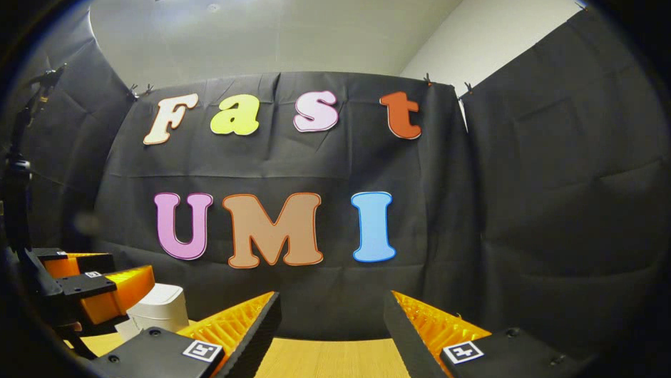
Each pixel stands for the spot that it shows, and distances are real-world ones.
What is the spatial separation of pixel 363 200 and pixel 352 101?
1.736 ft

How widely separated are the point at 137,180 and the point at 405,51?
8.321 ft

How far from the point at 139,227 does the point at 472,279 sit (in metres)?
1.439

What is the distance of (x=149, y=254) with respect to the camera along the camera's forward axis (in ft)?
2.286

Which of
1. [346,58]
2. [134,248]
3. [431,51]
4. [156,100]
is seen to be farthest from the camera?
[346,58]

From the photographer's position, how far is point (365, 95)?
1.039 m

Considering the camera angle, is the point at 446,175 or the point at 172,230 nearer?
the point at 172,230

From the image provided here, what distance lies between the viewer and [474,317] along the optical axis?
0.754m

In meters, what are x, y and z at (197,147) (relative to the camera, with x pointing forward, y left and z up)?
(0.859, 0.581, 0.212)

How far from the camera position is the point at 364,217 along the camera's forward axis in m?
0.825

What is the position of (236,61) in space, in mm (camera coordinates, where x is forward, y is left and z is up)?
(1842, 950, 1451)

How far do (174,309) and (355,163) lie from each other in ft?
2.682

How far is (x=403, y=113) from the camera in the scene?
3.339ft

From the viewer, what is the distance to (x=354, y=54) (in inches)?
79.13

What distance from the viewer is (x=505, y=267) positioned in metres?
0.723

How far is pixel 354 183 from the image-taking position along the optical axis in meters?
0.863

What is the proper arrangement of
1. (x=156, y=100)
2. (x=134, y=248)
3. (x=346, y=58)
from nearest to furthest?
(x=134, y=248)
(x=156, y=100)
(x=346, y=58)

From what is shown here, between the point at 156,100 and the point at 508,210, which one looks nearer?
the point at 508,210

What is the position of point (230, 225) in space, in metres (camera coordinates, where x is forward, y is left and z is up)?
(0.771, 0.375, -0.139)

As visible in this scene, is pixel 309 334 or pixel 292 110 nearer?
pixel 309 334

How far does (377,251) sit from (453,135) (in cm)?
73.1

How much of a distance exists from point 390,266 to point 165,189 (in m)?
0.956

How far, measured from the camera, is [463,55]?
1.271m
